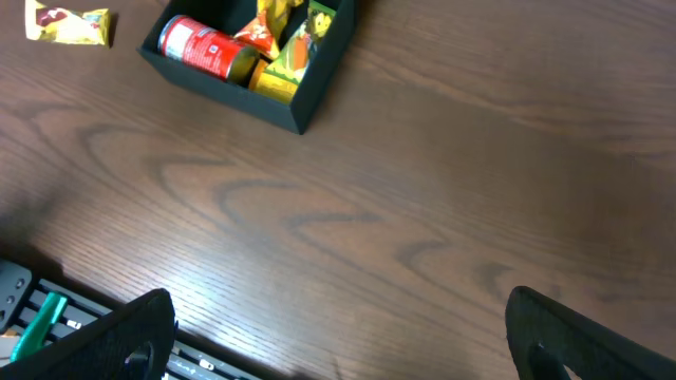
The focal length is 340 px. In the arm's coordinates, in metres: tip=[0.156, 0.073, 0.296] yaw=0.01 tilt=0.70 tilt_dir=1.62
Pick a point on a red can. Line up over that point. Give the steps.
Red can: pixel (193, 43)
Where the gripper would land: (346, 290)
Error right in the image ≈ -0.174 m
Error up in the image ≈ 0.276 m
Image right, in the arm's axes = (cos(yaw), sin(yaw)) = (cos(0.01), sin(0.01)) = (1.000, 0.010)
Image up, in the arm's axes = (-sin(yaw), cos(yaw)) = (-0.010, 1.000)
Move = error right × image right + error up × image up = -0.174 × (1.000, 0.010) + 0.276 × (-0.010, 1.000) = (-0.177, 0.274) m
Goal = tip + move = (0.156, 0.073) + (-0.177, 0.274) = (-0.021, 0.347) m
Distance to move = √((-0.177)² + 0.274²) = 0.326 m
Lined up already (within 0.02 m)? 0.326 ≥ 0.02, so no
